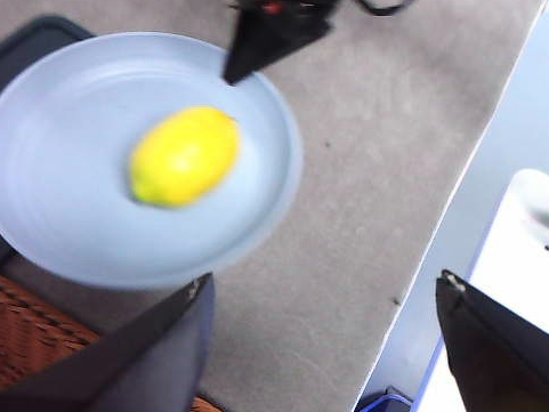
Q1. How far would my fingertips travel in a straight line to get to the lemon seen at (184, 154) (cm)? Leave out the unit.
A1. 25.9

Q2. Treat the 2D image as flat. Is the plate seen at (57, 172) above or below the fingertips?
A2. above

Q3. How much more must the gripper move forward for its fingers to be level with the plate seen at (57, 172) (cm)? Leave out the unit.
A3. 23.8

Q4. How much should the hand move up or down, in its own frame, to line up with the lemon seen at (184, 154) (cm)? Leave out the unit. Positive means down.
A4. 3.7

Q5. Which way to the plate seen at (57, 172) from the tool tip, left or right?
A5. left

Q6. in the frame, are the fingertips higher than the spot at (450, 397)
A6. yes

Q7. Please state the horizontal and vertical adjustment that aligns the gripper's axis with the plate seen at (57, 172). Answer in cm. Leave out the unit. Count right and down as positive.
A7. -19.3, 5.1

